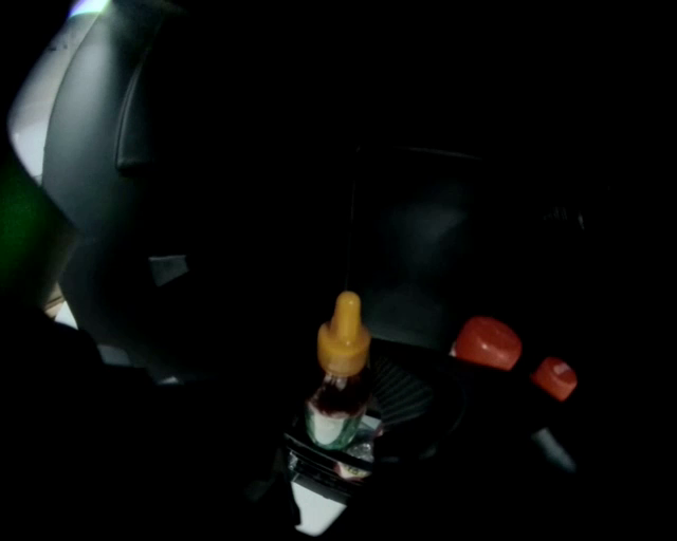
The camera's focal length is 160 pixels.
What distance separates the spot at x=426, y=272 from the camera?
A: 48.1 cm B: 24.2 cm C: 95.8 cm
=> B
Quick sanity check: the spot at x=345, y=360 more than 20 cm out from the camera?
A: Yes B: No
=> B
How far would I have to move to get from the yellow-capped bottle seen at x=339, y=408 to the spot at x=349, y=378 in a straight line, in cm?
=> 2.5 cm
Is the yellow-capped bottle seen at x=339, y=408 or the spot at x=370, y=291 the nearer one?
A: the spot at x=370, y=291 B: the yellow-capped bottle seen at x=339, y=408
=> B
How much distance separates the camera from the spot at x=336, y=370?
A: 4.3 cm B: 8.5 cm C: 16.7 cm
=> B
